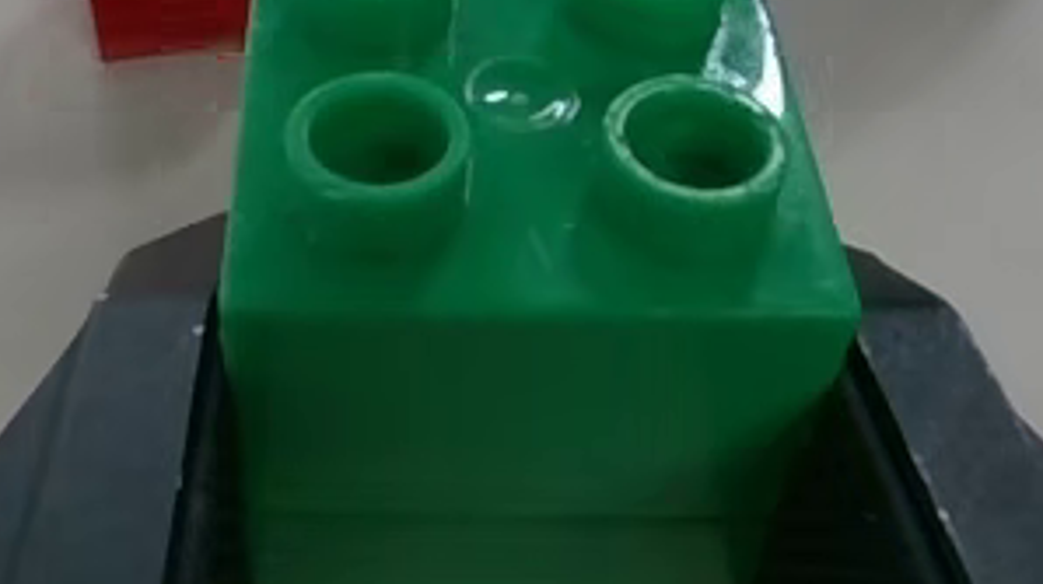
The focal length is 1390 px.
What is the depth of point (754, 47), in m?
0.084
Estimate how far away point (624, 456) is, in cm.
7.6
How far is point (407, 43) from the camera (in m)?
0.083
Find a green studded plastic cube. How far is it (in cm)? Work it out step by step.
Location: (537, 281)
Edge pixels: (225, 279), (848, 279)
Span in pixels = 848 - 225 = 623 px
True span: about 3.2 cm
Distance from the camera = focal length * true span / span in pixels = 1390 * 3.2 / 623 = 7.1 cm
